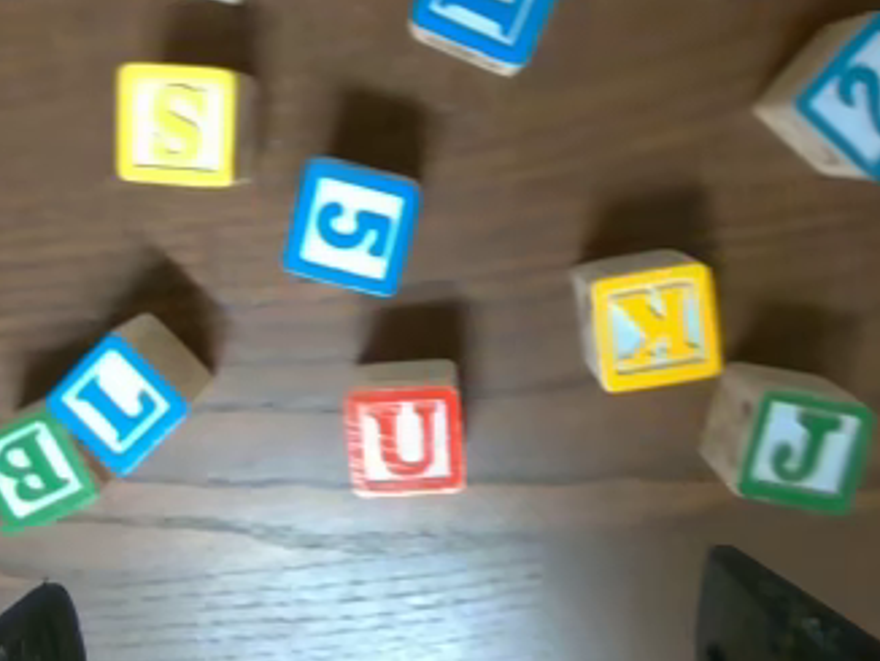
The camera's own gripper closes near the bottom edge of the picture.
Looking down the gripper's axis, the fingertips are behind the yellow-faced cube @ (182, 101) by 6.1 inches.
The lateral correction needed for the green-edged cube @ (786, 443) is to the right.
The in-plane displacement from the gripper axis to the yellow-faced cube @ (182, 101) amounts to 1.8 inches to the left and 1.1 inches up.
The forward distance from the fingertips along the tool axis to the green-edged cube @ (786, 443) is 4.8 inches.
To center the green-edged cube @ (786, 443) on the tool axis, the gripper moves 4.3 inches to the right and 2.1 inches down.
